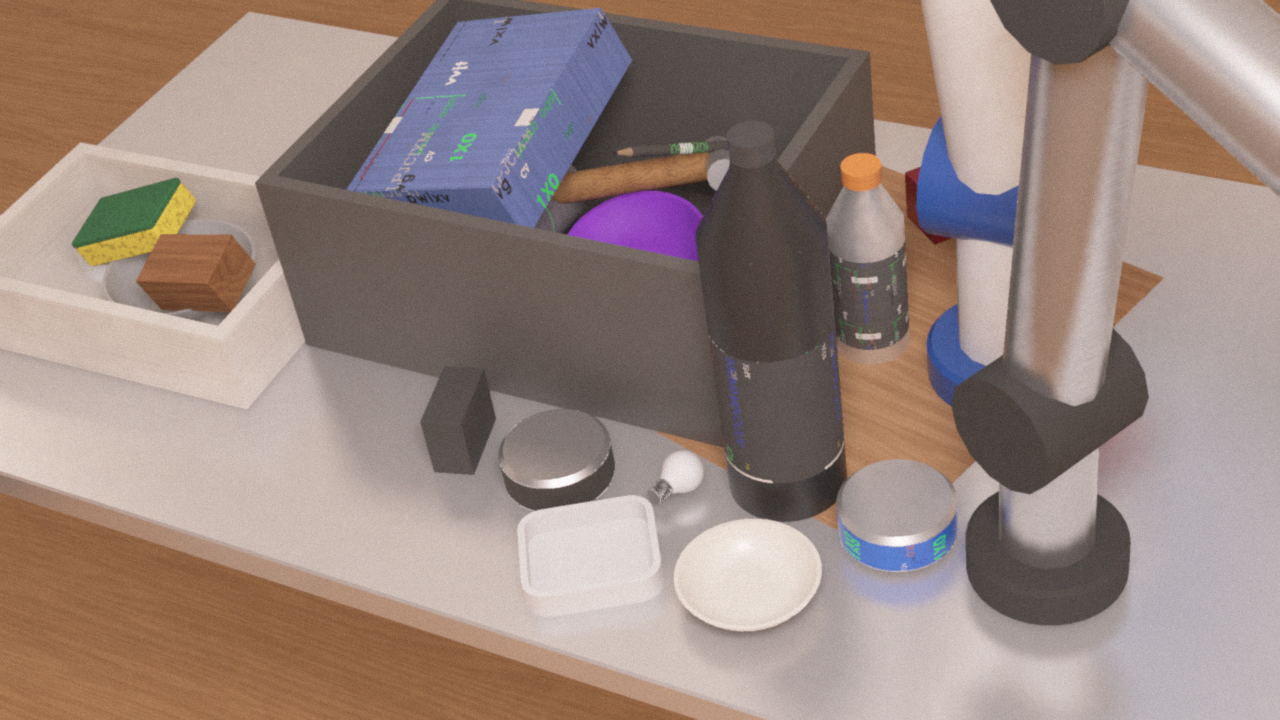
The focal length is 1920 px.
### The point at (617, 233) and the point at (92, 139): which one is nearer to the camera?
The point at (617, 233)

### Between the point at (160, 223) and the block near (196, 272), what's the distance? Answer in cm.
About 9 cm

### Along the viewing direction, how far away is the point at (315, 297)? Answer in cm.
About 158 cm

